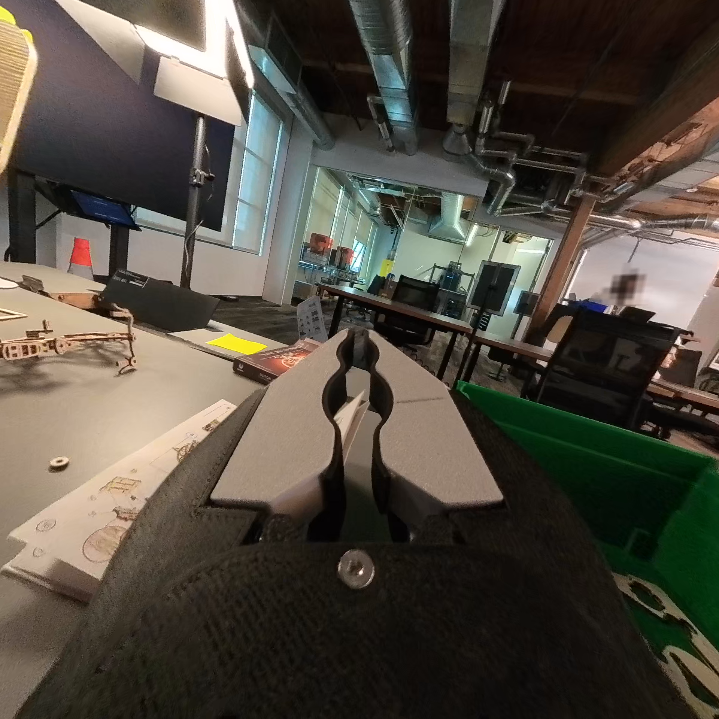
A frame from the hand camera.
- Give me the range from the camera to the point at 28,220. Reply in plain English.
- In camera coordinates, the point at 28,220 has a depth of 4.3 ft.
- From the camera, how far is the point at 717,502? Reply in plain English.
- From where the picture was taken, the point at 717,502 is about 0.7 ft away.
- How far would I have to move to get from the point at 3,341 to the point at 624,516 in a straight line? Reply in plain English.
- The vector from the point at 3,341 to the point at 624,516 has a length of 1.9 ft.
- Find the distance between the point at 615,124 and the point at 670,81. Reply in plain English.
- The straight-line distance between the point at 615,124 and the point at 670,81 is 2.8 ft.
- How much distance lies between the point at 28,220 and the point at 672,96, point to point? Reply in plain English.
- The 3D distance between the point at 28,220 and the point at 672,96 comes to 15.3 ft.
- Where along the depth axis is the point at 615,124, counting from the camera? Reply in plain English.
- Along the camera's viewing axis, the point at 615,124 is 11.7 ft out.
